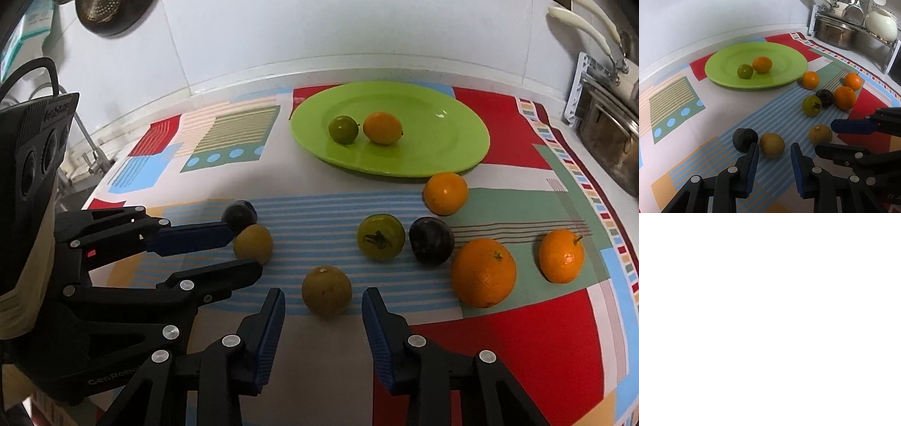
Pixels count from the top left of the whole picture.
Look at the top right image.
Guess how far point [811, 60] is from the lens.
Close to 31.2 cm.
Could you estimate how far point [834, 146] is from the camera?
Its depth is about 10.0 cm.
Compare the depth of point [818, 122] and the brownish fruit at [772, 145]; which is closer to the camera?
The brownish fruit at [772, 145] is nearer the lens.
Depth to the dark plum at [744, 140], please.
Maybe 12.2 cm.
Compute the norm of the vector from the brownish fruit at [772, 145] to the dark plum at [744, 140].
Around 2.8 cm, point to point.
